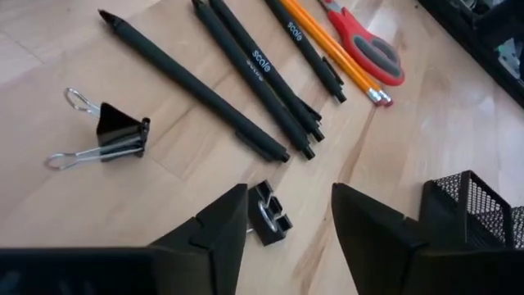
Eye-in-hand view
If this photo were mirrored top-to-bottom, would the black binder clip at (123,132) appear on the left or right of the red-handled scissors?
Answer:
Left
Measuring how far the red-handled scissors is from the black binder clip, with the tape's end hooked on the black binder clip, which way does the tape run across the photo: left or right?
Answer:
Right
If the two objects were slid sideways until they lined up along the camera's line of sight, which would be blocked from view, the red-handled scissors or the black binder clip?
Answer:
The red-handled scissors
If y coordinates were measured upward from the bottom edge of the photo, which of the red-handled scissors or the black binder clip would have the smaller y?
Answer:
The black binder clip
